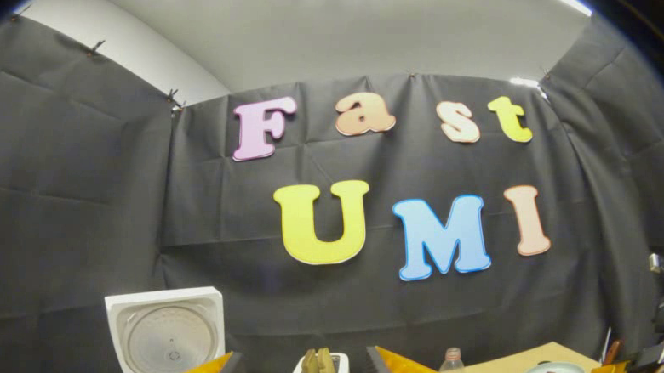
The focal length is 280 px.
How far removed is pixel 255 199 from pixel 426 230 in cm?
66.1

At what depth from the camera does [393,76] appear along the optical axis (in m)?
1.245

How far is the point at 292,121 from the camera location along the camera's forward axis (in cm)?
118.9

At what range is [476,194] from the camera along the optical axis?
964 mm

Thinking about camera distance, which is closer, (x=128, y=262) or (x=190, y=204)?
(x=128, y=262)

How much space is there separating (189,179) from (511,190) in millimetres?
1388

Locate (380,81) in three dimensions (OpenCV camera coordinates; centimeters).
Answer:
(24.7, -59.3, 123.9)

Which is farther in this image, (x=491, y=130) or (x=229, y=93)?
(x=229, y=93)

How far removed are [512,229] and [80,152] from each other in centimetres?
166.4

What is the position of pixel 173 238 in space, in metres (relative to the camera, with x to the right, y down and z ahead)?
(-0.669, 0.226, 0.985)

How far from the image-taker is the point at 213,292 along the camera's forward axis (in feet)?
1.572

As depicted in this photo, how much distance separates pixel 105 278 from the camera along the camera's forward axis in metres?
0.645

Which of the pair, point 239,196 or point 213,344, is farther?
point 239,196

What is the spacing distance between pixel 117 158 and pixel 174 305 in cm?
82.1

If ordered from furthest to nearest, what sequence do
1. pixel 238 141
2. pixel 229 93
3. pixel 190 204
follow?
pixel 229 93
pixel 238 141
pixel 190 204

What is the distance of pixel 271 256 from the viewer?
36.68 inches

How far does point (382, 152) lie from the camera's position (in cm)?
106.9

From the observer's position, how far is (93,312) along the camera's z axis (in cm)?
53.5

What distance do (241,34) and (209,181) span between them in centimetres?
221.4

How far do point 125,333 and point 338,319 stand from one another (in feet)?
2.330

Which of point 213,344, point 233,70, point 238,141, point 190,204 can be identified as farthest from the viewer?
point 233,70

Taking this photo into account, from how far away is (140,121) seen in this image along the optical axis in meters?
1.017

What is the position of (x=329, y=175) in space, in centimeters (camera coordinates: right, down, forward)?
(-0.8, -4.9, 105.0)
